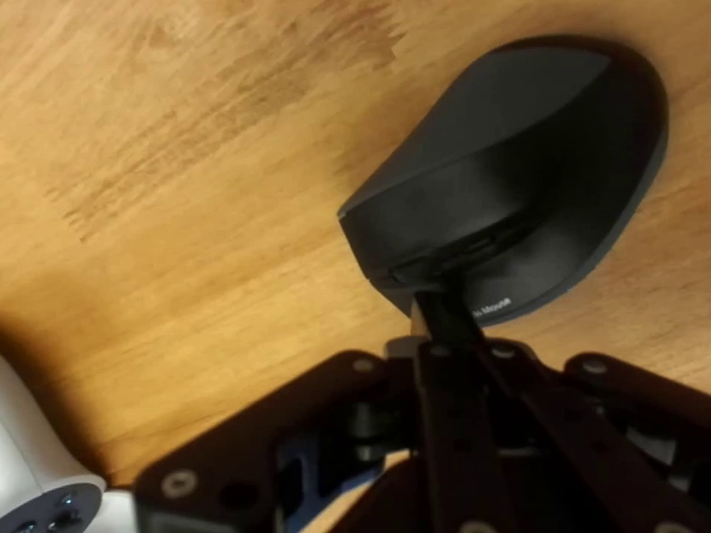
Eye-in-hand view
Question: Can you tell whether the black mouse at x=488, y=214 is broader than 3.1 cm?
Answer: yes

